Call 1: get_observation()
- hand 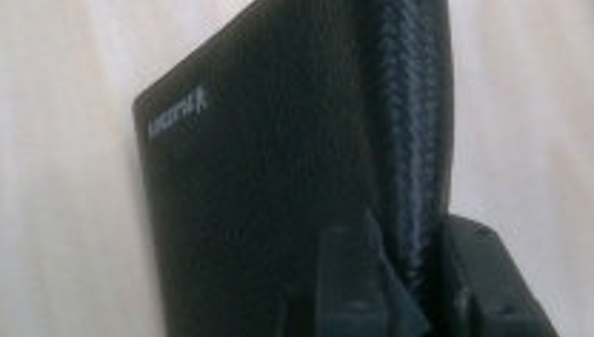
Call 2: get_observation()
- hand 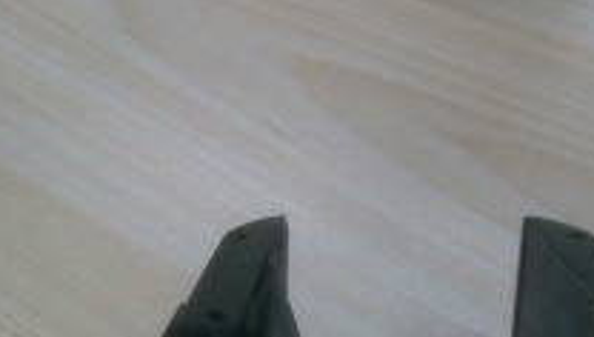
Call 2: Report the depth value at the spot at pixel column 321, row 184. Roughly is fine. About 15 cm.
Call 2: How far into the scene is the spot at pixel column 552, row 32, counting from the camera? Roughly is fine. Estimated at 16 cm.
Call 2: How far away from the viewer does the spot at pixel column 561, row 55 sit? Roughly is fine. Close to 16 cm.
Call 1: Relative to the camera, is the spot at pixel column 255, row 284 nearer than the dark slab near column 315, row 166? No.
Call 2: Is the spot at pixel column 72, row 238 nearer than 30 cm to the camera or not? Yes.
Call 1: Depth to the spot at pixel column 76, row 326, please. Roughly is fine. About 20 cm from the camera.
